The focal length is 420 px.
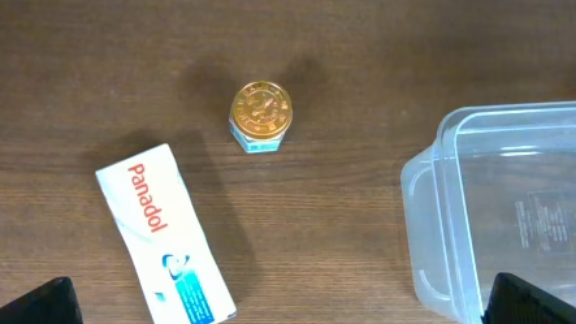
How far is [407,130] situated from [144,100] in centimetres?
20.6

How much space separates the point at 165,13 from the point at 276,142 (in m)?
0.15

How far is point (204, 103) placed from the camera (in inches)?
12.77

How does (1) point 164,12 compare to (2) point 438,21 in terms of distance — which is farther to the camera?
(2) point 438,21

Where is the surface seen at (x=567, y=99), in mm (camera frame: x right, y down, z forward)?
(239, -53, 357)

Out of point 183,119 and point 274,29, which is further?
point 274,29

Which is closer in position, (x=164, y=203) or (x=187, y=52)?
(x=164, y=203)

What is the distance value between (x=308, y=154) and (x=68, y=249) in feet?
0.60

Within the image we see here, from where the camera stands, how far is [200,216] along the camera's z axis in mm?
306

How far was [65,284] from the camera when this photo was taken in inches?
3.61

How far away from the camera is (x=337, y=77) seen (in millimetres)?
340

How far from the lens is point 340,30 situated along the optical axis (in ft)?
1.15

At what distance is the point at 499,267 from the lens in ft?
1.05

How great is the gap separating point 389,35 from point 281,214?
17.5 cm

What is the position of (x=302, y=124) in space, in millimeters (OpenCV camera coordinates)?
(11, -29, 329)

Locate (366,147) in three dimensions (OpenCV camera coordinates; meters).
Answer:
(0.061, -0.011, 0.330)

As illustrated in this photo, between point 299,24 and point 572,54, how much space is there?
0.24 m

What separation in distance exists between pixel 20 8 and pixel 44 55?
1.82 inches

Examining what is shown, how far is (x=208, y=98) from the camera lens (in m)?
0.33

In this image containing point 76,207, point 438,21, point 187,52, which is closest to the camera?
point 76,207

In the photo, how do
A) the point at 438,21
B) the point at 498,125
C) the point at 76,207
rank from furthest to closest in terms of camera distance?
1. the point at 438,21
2. the point at 76,207
3. the point at 498,125

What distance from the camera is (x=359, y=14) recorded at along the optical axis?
0.35m

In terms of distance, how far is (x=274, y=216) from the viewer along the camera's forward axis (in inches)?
12.25
